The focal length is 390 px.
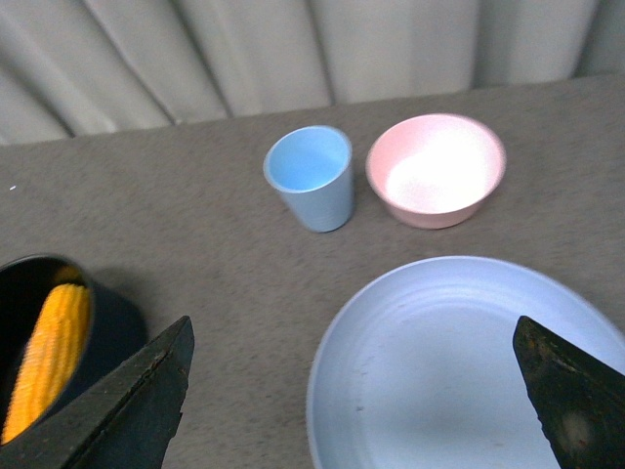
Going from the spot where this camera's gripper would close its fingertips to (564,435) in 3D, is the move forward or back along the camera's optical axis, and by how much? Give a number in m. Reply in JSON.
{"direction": "back", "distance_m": 0.018}

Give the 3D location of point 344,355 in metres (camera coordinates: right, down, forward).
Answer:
(0.025, 0.092, 0.307)

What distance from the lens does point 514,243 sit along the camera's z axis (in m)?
0.342

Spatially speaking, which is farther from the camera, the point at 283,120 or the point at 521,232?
the point at 283,120

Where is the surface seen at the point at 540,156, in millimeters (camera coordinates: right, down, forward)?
(227, -82, 384)

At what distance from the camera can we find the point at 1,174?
59.5cm

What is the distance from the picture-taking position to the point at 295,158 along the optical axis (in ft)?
1.221

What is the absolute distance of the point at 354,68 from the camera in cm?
45.3

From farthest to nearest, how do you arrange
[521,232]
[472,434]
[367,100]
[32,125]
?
[32,125]
[367,100]
[521,232]
[472,434]

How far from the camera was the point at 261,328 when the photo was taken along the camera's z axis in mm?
358

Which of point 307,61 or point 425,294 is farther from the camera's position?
point 307,61

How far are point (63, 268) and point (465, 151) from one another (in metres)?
0.396

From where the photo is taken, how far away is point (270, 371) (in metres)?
0.335

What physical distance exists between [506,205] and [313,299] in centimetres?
20.1

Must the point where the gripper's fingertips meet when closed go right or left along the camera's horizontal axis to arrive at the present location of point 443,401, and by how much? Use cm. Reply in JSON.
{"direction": "right", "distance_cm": 8.8}

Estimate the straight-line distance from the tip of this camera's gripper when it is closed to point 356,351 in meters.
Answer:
0.223

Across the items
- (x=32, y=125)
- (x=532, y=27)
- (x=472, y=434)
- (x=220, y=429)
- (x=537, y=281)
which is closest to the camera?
(x=472, y=434)

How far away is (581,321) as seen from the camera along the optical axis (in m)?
0.274

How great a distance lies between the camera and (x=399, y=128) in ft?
1.265

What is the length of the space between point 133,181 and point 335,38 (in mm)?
311

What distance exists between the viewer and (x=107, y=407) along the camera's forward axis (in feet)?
0.220

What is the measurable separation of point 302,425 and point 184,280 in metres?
0.192

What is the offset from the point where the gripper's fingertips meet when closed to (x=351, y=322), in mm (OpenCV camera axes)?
(23, 45, 213)

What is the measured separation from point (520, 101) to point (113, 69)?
18.81 inches

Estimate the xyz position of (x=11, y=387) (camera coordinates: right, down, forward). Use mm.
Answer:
(-302, 149, 386)

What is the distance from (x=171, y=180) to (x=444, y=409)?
0.402 metres

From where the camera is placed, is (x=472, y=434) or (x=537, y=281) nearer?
(x=472, y=434)
